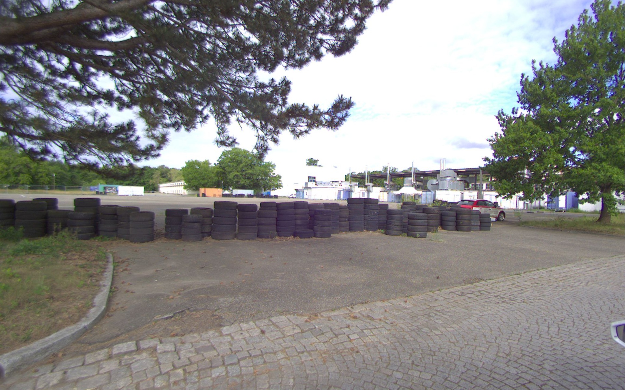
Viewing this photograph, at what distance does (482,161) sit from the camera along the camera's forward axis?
20518 mm

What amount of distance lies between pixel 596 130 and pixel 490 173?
229 inches

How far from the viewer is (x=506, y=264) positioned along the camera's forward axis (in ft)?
23.4

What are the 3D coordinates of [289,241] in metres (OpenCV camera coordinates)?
(-0.77, 1.26, 9.60)

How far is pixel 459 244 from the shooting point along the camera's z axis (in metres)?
9.66

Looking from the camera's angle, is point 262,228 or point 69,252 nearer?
point 69,252

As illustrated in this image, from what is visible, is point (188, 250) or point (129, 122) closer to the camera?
point (188, 250)

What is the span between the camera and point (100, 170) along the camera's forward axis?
34.3 feet

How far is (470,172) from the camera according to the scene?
6465cm

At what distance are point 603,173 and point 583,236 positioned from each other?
2.79m

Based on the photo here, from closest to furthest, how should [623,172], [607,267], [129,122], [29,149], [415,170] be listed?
[607,267] < [29,149] < [129,122] < [623,172] < [415,170]

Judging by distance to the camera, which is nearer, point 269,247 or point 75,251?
point 75,251

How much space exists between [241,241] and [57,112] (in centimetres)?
512

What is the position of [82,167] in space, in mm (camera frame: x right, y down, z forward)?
(-7613, -935, 10483)

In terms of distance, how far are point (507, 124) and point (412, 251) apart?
11.7 m

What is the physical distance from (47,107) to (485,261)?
9.59 m

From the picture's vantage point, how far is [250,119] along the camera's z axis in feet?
21.3

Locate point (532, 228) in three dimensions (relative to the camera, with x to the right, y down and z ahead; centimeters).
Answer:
(1100, 150, 1622)

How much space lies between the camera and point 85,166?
1036 centimetres

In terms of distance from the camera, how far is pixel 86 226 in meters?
8.96

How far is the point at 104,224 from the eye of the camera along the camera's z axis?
30.7ft

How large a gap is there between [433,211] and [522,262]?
6214 mm

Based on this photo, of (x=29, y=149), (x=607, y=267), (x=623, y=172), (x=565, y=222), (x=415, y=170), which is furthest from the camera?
(x=415, y=170)
